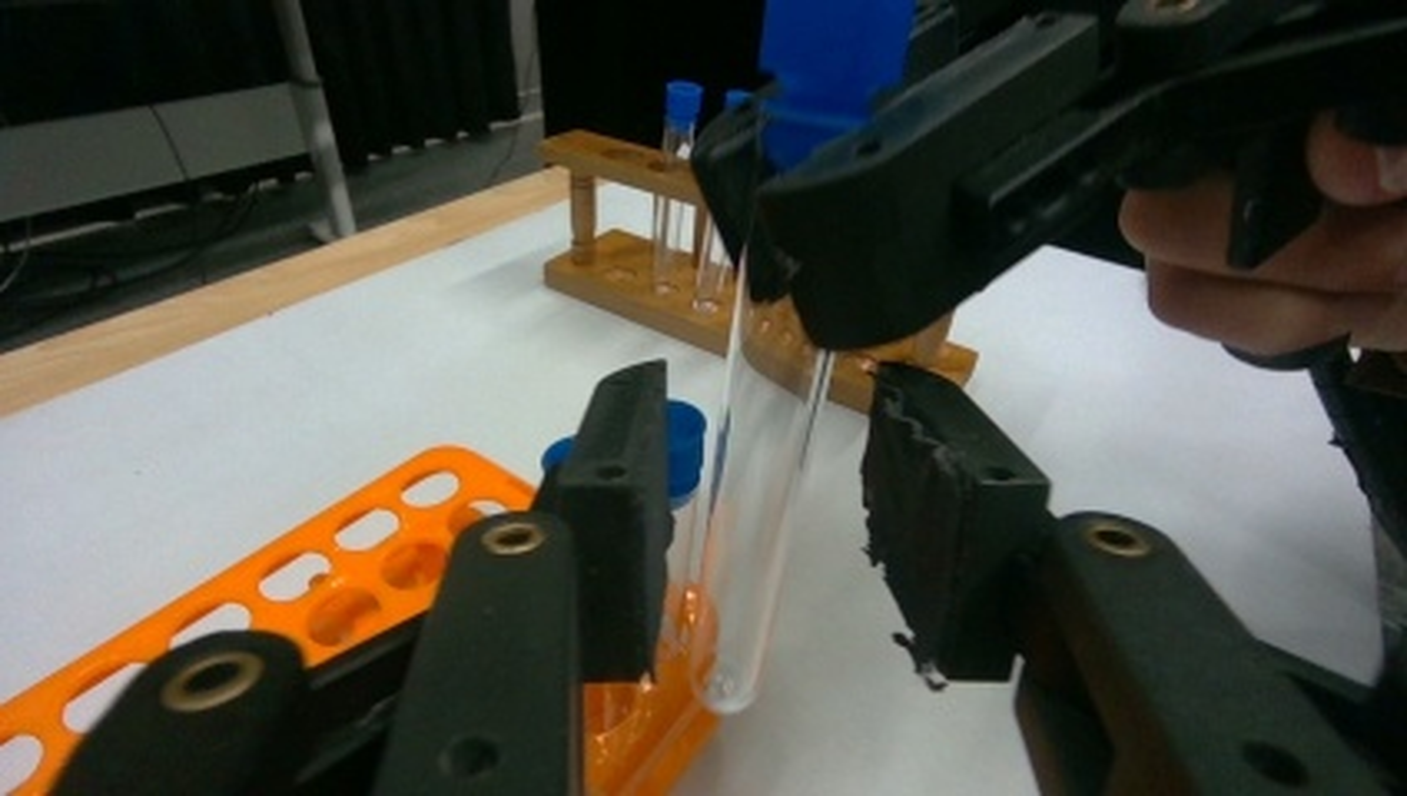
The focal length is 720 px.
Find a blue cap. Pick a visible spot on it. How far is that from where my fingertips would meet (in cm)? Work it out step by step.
Where the fingertips would meet: at (765, 447), depth ~ 11.4 cm
Blue cap: at (834, 41), depth ~ 7.6 cm
Ahead = object depth - fingertip depth = 7.6 - 11.4 = -3.8 cm
Right of the fingertips ~ 0.4 cm
Down from the fingertips ~ -4.6 cm
Total distance = sqrt(ahead**2 + right**2 + down**2) = sqrt((-3.8)**2 + 0.4**2 + (-4.6)**2) = 6.0 cm
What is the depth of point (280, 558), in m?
0.201
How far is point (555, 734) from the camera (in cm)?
5.0
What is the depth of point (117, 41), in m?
1.578
